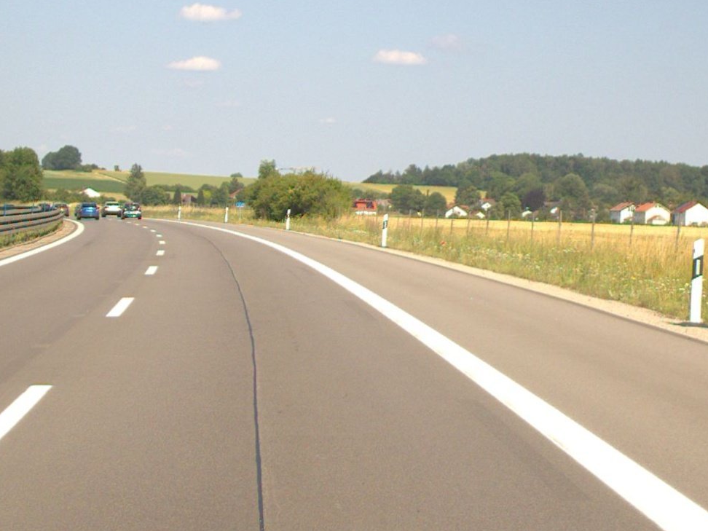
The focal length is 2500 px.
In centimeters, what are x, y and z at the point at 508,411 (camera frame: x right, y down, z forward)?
(110, 103, 1782)

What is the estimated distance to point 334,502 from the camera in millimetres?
12530

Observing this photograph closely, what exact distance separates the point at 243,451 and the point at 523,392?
4876 millimetres

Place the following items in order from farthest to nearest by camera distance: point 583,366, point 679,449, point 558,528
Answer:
point 583,366 > point 679,449 > point 558,528

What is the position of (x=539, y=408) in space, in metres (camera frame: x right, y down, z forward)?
(1.33, 1.02, 17.94)

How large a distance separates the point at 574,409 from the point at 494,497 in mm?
5296

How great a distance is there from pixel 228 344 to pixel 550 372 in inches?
203

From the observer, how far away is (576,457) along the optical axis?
14.6 meters

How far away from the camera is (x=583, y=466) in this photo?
14300mm

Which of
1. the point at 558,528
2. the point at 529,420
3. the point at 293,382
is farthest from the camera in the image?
the point at 293,382

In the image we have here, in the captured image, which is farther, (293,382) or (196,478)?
(293,382)

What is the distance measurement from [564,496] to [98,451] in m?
3.30

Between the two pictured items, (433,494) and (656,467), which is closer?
(433,494)

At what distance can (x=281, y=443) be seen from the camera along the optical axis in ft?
50.6

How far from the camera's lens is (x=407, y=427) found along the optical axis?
644 inches

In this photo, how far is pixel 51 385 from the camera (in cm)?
1981

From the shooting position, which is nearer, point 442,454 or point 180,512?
point 180,512

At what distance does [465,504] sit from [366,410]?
5486 millimetres

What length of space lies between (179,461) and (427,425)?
2.86 metres

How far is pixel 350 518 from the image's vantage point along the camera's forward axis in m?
11.8

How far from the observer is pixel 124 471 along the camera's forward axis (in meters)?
14.0

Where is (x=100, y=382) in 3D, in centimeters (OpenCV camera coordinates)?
(-204, 94, 2011)

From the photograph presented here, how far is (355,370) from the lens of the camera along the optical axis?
21759 millimetres
